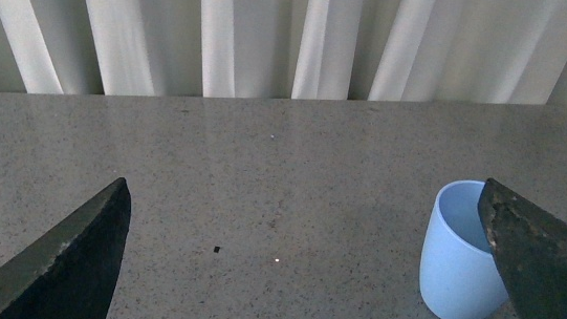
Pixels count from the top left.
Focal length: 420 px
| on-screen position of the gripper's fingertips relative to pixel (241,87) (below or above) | below |
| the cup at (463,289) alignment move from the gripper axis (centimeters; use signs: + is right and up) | (14, -20) |
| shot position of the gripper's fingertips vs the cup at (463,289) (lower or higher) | higher |
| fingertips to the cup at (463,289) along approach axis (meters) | 0.12 |
